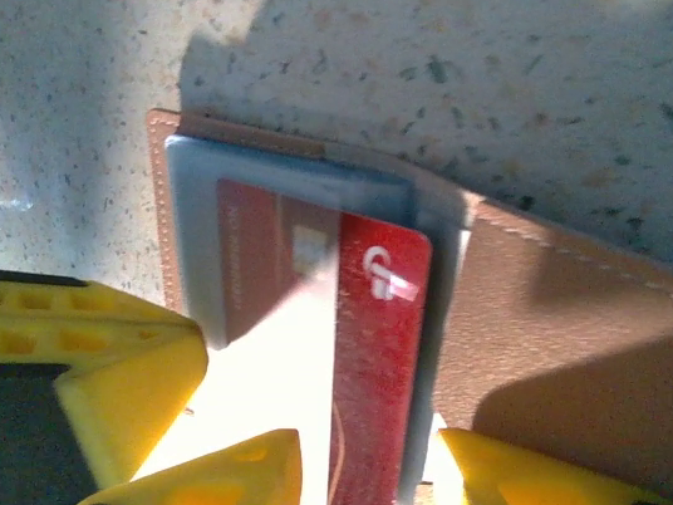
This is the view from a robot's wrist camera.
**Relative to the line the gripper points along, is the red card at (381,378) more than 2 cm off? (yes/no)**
No

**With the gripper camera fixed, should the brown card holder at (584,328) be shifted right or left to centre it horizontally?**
Left

